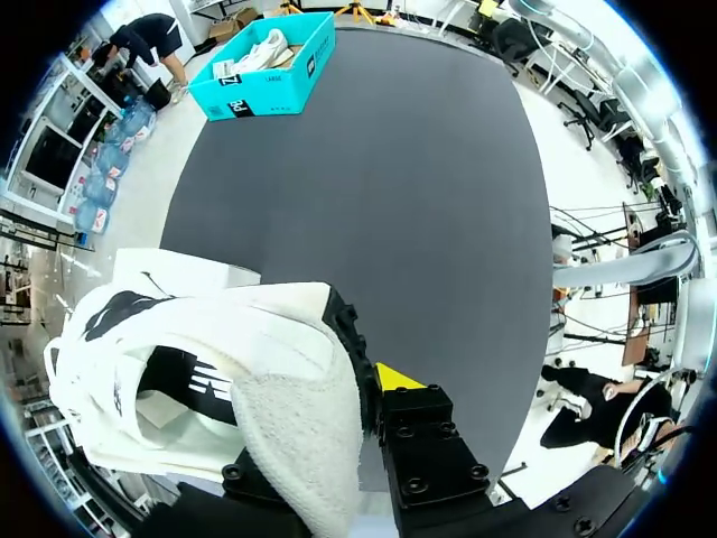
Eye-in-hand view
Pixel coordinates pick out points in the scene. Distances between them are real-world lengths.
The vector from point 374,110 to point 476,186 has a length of 12 inches.
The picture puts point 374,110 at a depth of 19 inches.
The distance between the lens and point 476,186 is 18 inches.
